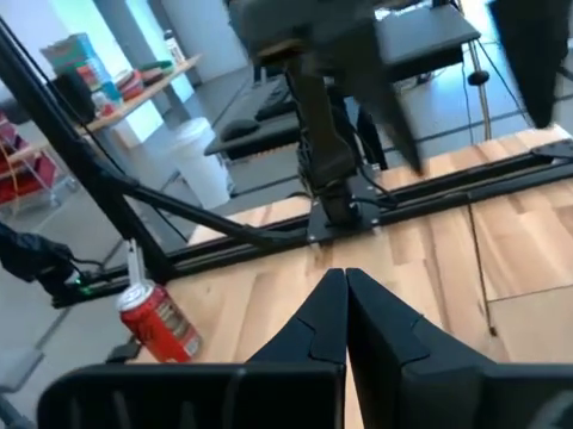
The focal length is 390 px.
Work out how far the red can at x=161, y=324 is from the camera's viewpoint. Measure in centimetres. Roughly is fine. 51 centimetres
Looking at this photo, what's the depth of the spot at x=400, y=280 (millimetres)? 518 millimetres
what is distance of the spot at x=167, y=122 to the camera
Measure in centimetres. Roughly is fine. 414 centimetres
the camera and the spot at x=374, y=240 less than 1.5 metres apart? yes
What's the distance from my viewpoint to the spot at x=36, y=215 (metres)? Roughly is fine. 4.53 metres
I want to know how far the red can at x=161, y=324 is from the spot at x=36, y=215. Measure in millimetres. 4822 millimetres
